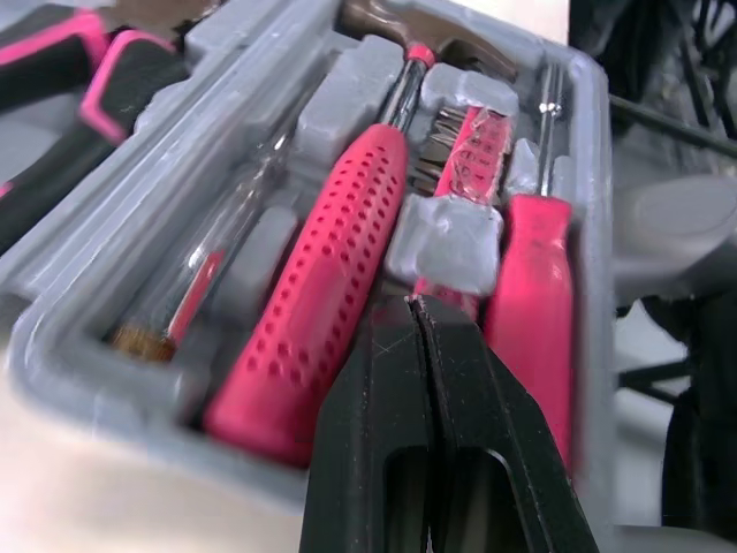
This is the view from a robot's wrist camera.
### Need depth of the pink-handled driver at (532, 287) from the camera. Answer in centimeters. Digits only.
11.4

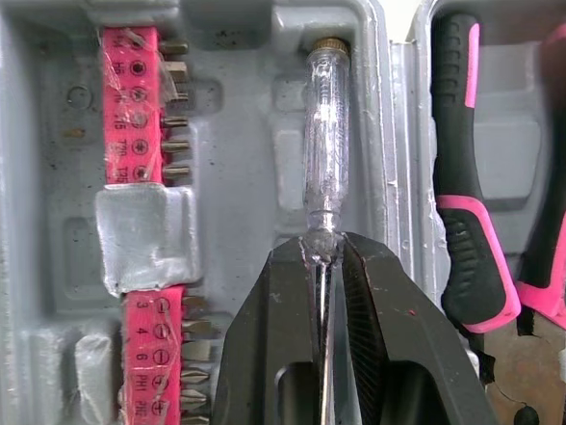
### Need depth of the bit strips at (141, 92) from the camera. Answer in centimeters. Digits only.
11.0

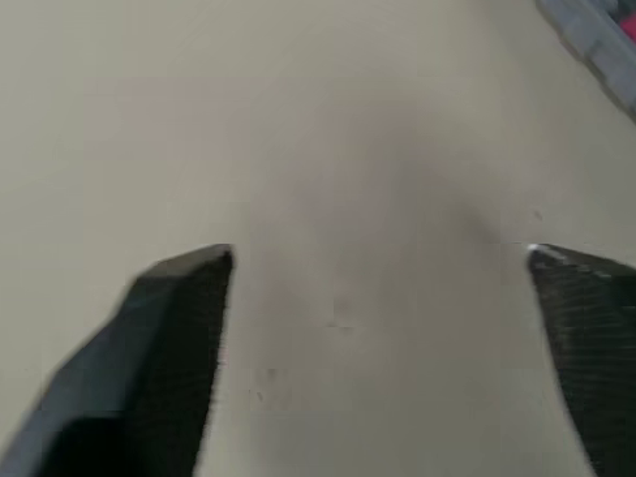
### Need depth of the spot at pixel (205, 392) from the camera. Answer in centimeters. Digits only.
8.2

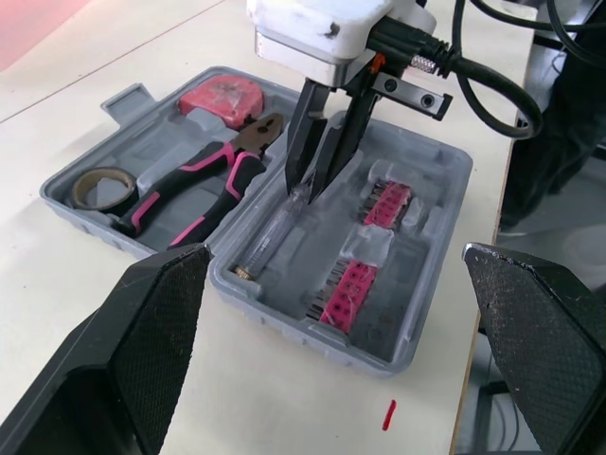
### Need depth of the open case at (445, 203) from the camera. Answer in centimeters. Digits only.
27.1

